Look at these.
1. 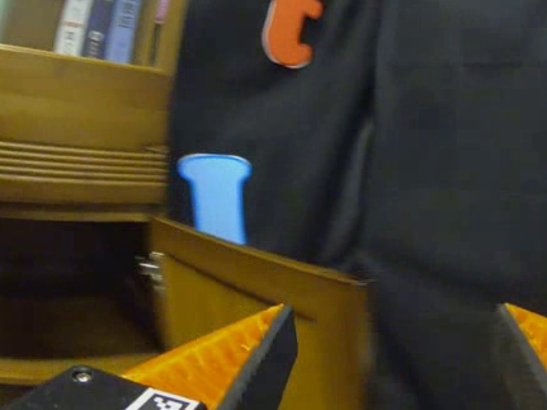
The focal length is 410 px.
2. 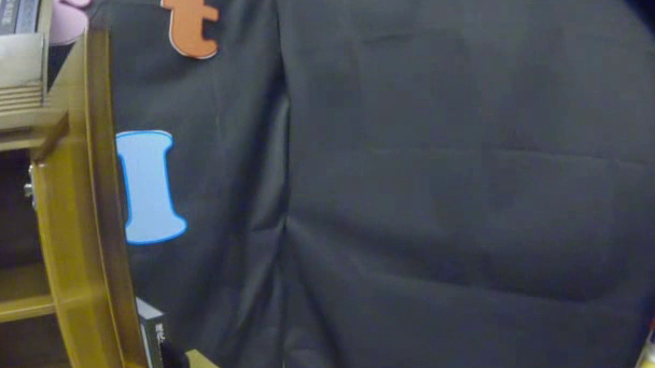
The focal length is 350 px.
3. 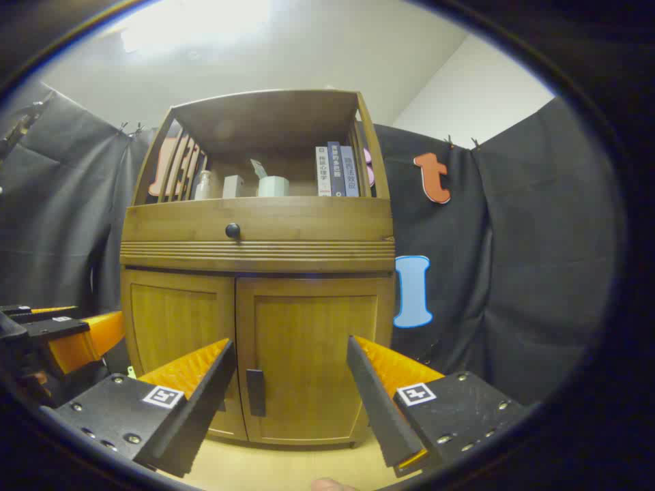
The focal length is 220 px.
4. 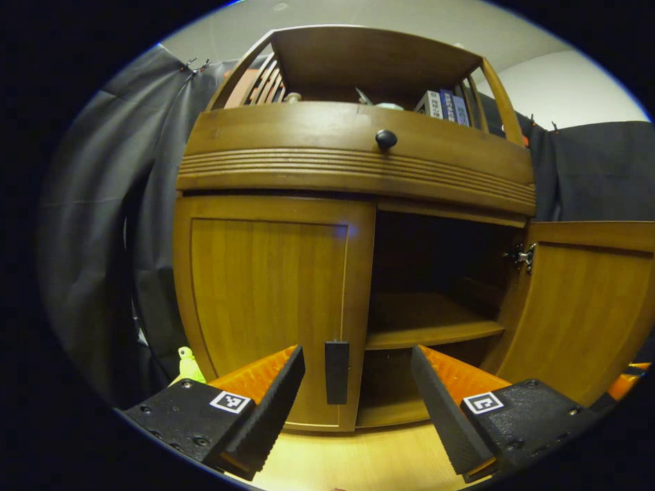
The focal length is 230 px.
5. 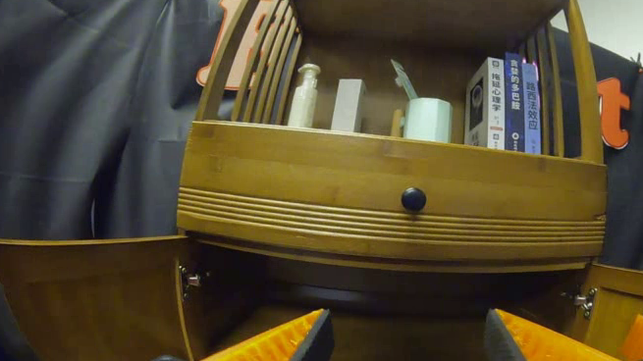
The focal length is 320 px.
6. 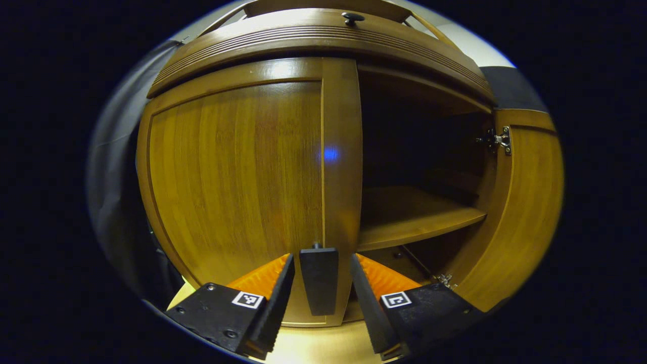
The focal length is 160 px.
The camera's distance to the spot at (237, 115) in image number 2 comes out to 94.4 centimetres.
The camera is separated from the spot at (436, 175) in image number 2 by 79.9 centimetres.
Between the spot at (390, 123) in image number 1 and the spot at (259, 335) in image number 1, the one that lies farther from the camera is the spot at (390, 123) in image number 1.
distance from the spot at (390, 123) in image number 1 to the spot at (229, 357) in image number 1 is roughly 82.6 centimetres
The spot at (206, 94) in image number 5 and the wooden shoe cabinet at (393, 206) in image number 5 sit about 25.5 centimetres from each other.
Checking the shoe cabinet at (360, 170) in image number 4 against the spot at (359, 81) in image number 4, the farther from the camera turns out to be the spot at (359, 81) in image number 4.
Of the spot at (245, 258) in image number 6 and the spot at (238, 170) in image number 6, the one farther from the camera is the spot at (245, 258) in image number 6.
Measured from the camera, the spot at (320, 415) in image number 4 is 30.3 centimetres away.
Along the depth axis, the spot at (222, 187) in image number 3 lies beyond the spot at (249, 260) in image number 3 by 39.1 centimetres.
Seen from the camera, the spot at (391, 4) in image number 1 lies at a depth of 85.5 centimetres.
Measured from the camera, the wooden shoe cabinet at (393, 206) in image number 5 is 29.5 centimetres away.
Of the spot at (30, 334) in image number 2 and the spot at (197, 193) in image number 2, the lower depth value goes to the spot at (30, 334) in image number 2.
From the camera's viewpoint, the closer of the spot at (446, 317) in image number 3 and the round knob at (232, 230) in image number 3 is the round knob at (232, 230) in image number 3.
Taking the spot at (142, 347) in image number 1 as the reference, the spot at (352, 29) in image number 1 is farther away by 41.7 centimetres.
